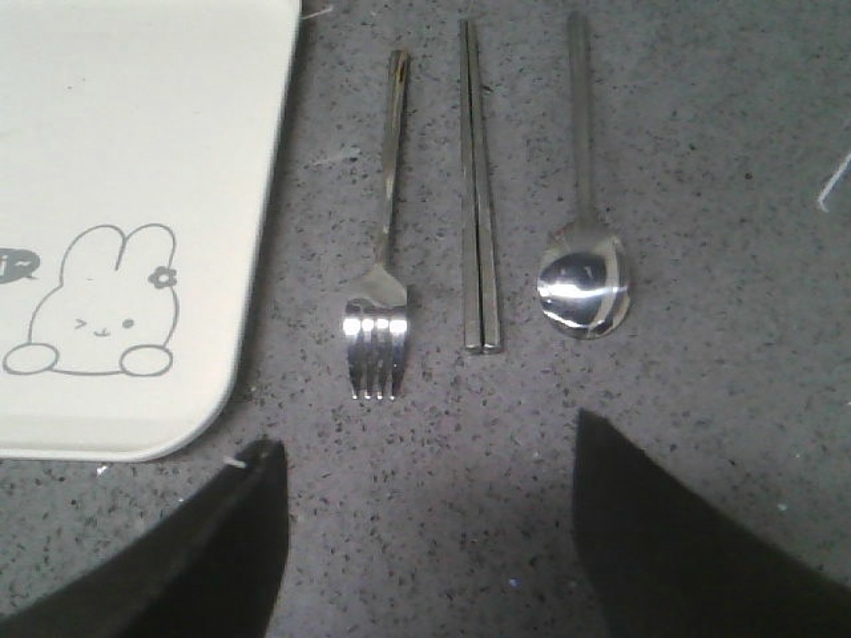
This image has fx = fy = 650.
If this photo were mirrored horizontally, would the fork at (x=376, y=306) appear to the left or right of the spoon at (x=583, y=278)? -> Right.
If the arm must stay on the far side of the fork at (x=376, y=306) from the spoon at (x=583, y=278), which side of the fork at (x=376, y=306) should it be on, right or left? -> Left.
